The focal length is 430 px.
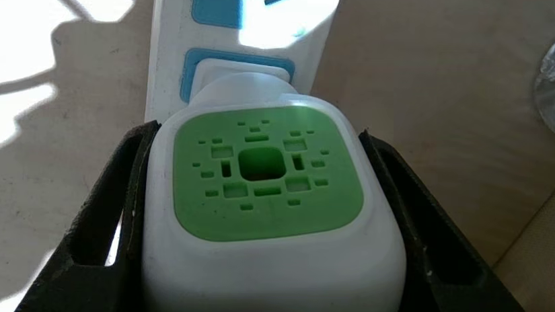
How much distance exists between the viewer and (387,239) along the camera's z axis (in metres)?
0.08

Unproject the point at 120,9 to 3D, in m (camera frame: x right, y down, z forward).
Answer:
(-0.063, -0.059, 0.170)

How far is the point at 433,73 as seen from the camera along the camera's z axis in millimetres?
225

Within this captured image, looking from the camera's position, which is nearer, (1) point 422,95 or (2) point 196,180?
(2) point 196,180

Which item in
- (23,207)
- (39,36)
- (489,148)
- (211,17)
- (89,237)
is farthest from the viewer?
(489,148)

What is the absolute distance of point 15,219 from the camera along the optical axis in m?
0.21

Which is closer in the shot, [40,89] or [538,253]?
[40,89]

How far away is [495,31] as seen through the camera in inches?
8.66

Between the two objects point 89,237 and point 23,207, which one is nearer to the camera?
point 89,237

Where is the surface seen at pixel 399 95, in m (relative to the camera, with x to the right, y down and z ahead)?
(0.060, -0.030, 0.227)

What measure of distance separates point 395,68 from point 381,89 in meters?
0.01

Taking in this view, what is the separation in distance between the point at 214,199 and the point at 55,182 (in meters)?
0.16

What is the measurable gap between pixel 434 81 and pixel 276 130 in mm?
160

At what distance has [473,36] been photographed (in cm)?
21.9

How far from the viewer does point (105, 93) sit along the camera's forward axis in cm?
18.6

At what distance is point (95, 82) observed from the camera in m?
0.18

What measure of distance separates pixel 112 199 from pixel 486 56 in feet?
0.66

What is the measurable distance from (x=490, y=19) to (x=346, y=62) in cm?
7.0

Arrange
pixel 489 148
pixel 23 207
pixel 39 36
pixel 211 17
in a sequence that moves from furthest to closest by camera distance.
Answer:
pixel 489 148 > pixel 23 207 > pixel 39 36 > pixel 211 17

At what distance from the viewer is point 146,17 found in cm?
17.4

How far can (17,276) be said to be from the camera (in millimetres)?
227

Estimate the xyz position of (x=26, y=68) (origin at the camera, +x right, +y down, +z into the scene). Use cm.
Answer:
(-10.6, -3.7, 17.2)
